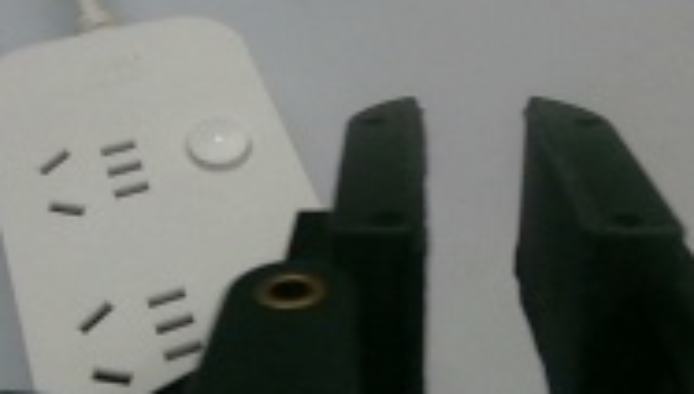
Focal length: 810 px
Checking: how far is point (131, 265) from point (469, 135), in centimeters?
Answer: The distance is about 11.4 cm.
How long would a straight line from point (154, 65) to point (243, 314) be, in centimeters?
Answer: ~15.0 cm
does point (243, 314) exceed 4.8 cm in distance from the camera
Return a boolean.
Answer: true
How far from point (514, 9) is point (64, 265), in centimeters?
Answer: ~18.0 cm
Which is nearer to the camera, would you say: point (64, 265) or point (514, 9)?
Answer: Point (64, 265) is the nearer one.
Compare the depth of point (154, 65) and point (469, 135). Which is farther?
Answer: The farther one is point (469, 135).
Compute the depth of point (632, 380) in camera coordinates. [centimeters]
Answer: Roughly 8.3 cm from the viewpoint.
does point (131, 265) exceed 30 cm in distance from the camera
Return a boolean.
Answer: false
